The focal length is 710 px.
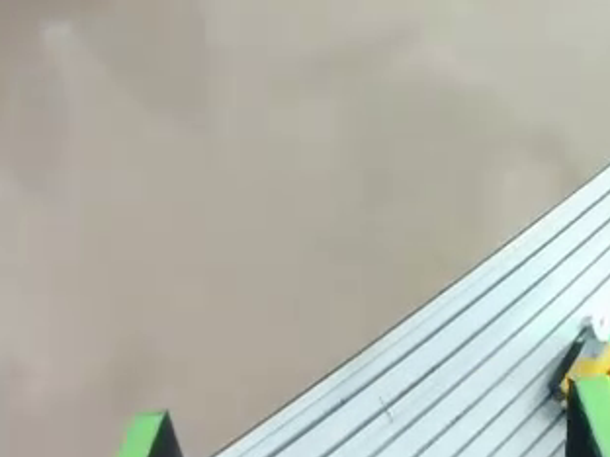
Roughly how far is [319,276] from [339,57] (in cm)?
15.7

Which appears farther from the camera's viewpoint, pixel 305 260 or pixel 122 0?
pixel 305 260

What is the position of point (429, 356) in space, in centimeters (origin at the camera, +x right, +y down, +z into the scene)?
(12.0, 12.5, 67.7)

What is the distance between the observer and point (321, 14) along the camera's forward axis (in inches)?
19.46

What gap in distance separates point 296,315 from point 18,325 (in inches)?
6.87

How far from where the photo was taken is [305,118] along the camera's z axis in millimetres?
477

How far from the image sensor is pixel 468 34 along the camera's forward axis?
56.7 cm

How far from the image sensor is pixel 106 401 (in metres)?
0.385

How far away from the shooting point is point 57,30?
395mm

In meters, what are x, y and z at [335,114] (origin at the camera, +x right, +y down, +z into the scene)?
(0.021, -0.079, 0.488)

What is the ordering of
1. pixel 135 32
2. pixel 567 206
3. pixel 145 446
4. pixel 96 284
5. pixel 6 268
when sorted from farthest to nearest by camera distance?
pixel 567 206, pixel 135 32, pixel 96 284, pixel 6 268, pixel 145 446

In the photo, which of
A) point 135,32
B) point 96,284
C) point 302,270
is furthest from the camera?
point 302,270

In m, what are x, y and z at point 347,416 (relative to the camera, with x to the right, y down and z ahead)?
(0.036, 0.170, 0.623)

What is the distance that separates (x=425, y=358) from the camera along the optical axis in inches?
26.59

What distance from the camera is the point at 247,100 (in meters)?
0.455

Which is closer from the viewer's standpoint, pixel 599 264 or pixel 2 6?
pixel 2 6

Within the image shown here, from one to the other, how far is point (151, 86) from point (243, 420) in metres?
0.211

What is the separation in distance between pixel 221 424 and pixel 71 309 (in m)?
0.114

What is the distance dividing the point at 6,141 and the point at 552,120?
45.9 cm

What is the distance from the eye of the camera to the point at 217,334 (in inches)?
16.74

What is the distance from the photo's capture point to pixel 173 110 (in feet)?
1.405

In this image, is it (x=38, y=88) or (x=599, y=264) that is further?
(x=599, y=264)

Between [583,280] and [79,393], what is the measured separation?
24.83 inches
